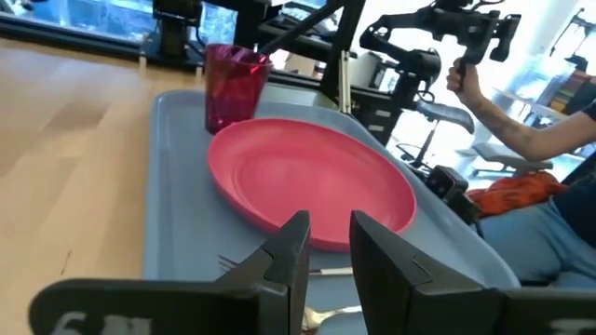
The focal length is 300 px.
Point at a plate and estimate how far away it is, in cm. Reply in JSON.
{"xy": [312, 181], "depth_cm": 38.2}
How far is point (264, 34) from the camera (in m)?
1.042
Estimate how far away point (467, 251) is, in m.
0.337
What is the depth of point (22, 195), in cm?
24.9
